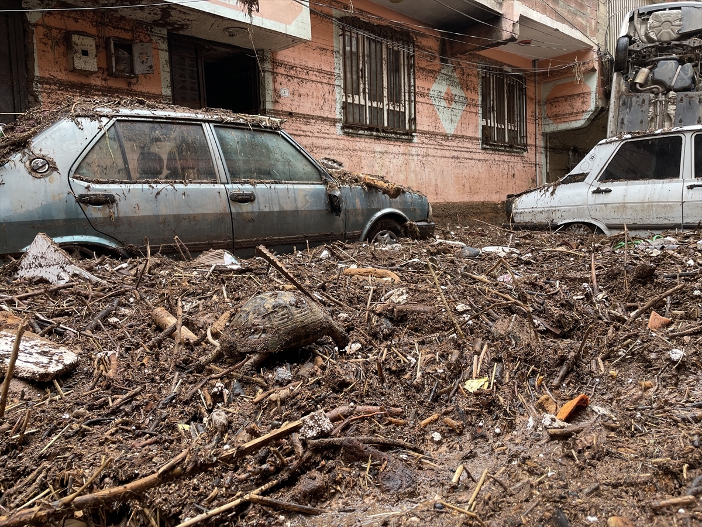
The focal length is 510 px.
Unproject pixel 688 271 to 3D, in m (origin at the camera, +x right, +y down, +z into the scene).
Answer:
(2.75, 0.06, 4.14)

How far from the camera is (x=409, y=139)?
34.9 ft

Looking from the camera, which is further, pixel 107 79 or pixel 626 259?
pixel 107 79

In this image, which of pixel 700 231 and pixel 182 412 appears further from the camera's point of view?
pixel 700 231

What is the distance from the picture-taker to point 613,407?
7.84 feet

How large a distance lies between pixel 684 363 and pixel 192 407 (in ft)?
8.42

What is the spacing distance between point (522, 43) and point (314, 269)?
36.0 ft

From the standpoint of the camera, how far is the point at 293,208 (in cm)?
496

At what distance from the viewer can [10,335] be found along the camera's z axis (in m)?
2.65

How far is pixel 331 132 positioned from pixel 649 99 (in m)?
5.76

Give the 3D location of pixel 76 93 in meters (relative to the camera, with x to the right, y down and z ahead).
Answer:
(-3.36, -2.08, 6.23)

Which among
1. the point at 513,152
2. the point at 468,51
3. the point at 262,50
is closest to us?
the point at 262,50

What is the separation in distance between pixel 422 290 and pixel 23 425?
2468 millimetres

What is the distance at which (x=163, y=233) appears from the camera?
13.7 feet

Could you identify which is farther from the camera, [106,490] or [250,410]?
[250,410]

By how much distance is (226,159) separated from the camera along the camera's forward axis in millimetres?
4625

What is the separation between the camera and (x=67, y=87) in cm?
615

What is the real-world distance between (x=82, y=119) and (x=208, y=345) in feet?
7.53

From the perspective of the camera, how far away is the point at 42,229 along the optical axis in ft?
11.9

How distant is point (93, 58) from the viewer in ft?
20.4

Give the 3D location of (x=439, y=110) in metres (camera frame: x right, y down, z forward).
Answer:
(1.98, -3.42, 11.38)

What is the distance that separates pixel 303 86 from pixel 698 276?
6.64 metres

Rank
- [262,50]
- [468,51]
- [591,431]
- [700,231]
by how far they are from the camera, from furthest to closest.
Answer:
[468,51], [262,50], [700,231], [591,431]
